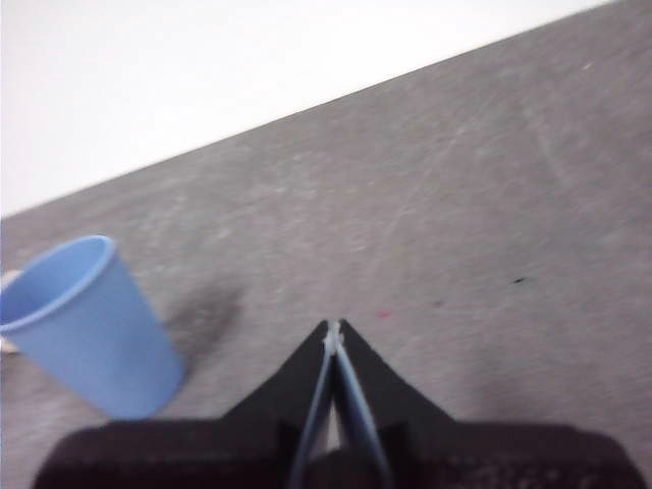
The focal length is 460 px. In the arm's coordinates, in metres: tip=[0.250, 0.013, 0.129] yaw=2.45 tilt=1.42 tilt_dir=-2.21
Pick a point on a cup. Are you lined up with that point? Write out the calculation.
Cup: at (86, 325)
Spot straight below the gripper: below the picture
Error right in the picture ≈ -0.154 m
Error up in the picture ≈ 0.095 m
Picture right, in the arm's axes = (cos(yaw), sin(yaw)) = (cos(2.45), sin(2.45)) = (-0.770, 0.638)
Picture up, in the arm's axes = (-sin(yaw), cos(yaw)) = (-0.638, -0.770)
Move = error right × picture right + error up × picture up = -0.154 × (-0.770, 0.638) + 0.095 × (-0.638, -0.770) = (0.058, -0.171) m
New position = tip + move = (0.250, 0.013) + (0.058, -0.171) = (0.308, -0.158) m
Distance to move = √(0.058² + (-0.171)²) = 0.181 m
Lined up (within 0.02 m)? 0.181 ≥ 0.02, so no
